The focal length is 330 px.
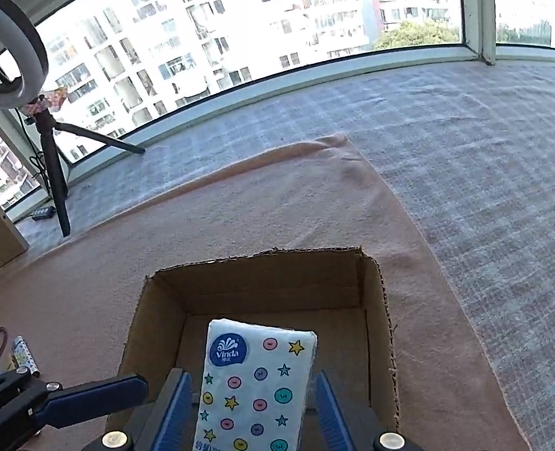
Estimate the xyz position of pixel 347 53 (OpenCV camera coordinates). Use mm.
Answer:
(134, -330, 559)

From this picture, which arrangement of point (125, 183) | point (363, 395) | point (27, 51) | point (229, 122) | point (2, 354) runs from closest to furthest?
point (363, 395), point (27, 51), point (2, 354), point (125, 183), point (229, 122)

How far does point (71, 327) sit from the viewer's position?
12.17 inches

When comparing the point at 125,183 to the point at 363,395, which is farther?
the point at 125,183

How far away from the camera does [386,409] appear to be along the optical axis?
15.0 centimetres

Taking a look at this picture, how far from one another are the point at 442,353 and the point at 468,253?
10.0 centimetres

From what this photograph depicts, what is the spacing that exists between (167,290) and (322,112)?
35.3cm

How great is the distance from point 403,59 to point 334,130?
0.277 metres

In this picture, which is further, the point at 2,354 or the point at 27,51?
the point at 2,354

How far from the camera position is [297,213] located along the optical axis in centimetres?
33.5

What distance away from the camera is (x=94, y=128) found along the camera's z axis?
538 millimetres

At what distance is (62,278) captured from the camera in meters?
0.373

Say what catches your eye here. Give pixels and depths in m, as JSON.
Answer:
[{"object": "plaid cloth", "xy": [519, 188], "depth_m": 0.299}, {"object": "tissue pack", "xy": [256, 397], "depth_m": 0.110}]

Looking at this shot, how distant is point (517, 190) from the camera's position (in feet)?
0.979

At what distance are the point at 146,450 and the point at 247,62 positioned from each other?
0.592m

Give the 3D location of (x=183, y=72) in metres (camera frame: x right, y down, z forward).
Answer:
(-0.156, -0.277, 0.525)

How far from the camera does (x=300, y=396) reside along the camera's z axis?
0.108 m

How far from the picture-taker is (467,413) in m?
0.173
